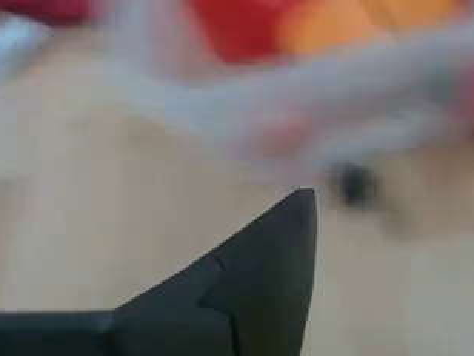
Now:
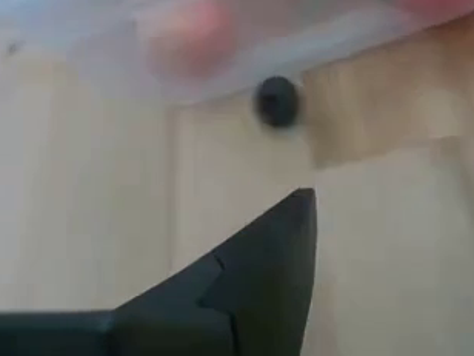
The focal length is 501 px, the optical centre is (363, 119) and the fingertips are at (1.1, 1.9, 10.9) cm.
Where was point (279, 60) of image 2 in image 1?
[350, 150]
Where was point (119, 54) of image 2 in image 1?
[234, 139]
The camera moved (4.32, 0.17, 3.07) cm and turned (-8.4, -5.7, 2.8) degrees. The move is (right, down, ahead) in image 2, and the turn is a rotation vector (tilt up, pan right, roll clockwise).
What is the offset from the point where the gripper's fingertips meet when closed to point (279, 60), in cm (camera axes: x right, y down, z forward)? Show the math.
Same point in image 1: (350, 150)
Lens distortion: small
Corrected for the turn = (350, 150) rotated by (8.4, 5.7, -2.8) degrees = (400, 76)
Shift in x = 400 - 279 = 121 px
Pixels from centre = 400 - 363 = 37 px
Depth = (focal length * move right - pixels from centre * move ahead) / shift = (501 * 4.32 - 37 * 3.07) / 121 = (2164.32 - 113.59) / 121 = 2050.73 / 121 = 16.9 cm
Right of the camera = (x - centre x) * depth / focal length = (279 - 363) * 16.9 / 501 = -2.8 cm
Down from the camera = (y - centre y) * depth / focal length = (60 - 119) * 16.9 / 501 = -2.0 cm
Offset = (right, down, depth) - fingertips = (-2.8, -2.0, 16.9) - (1.1, 1.9, 10.9) = (-3.9, -3.9, 6.0) cm
Between the fingers? no
